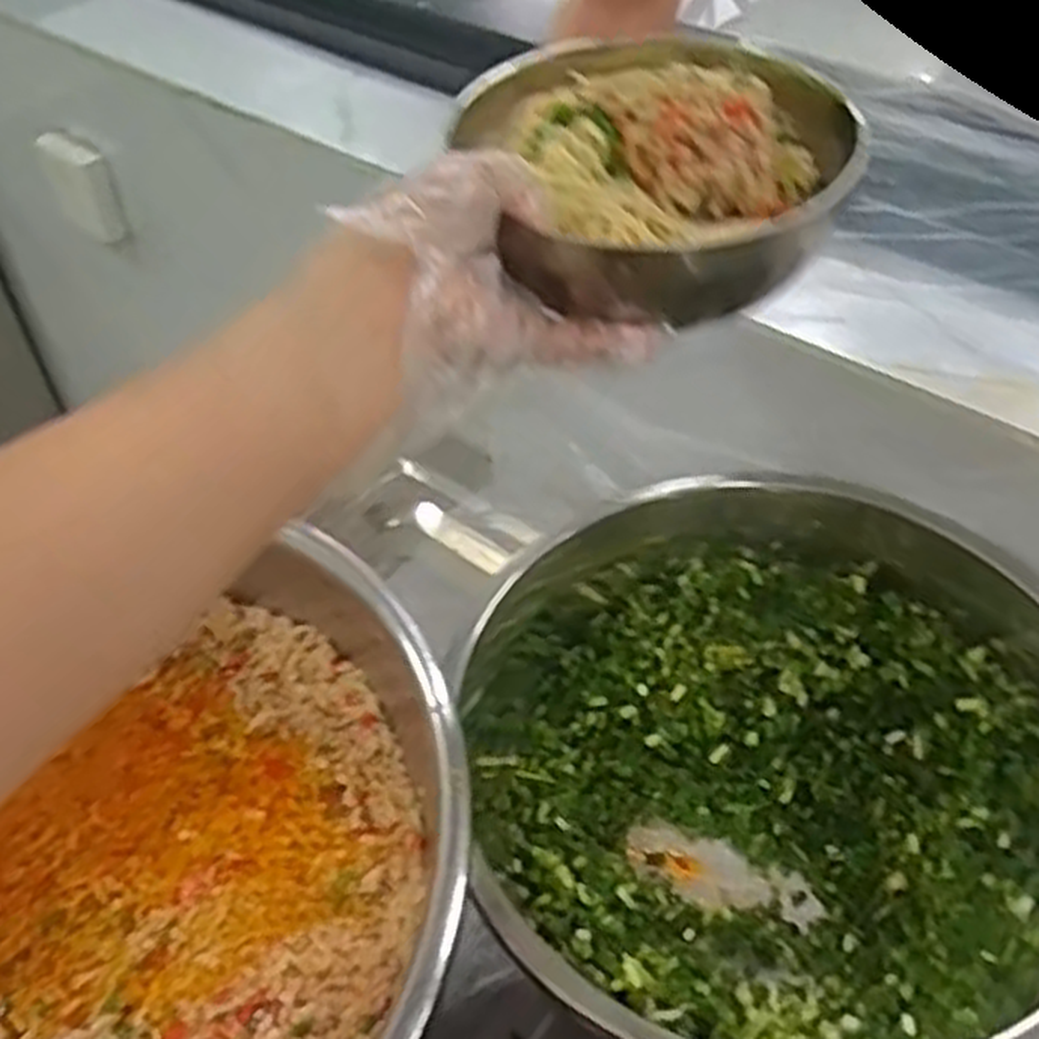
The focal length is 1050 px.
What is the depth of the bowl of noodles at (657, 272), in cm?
45.2
